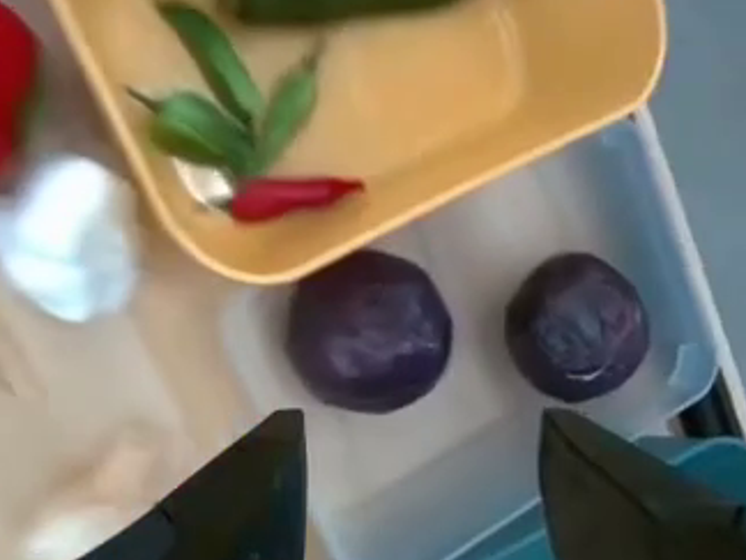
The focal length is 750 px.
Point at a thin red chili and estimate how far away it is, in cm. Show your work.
Pixel: (275, 197)
Edge pixels: (230, 204), (362, 185)
Apparent size = sqrt((362 - 230)^2 + (204 - 185)^2) = 133 px
Physical size: about 5.6 cm
Distance from the camera = focal length * physical size / apparent size = 750 * 5.6 / 133 = 31.6 cm
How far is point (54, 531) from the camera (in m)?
0.267
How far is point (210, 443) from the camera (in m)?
0.318
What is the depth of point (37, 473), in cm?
29.7
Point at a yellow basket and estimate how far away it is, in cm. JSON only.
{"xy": [468, 86], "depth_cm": 34.0}
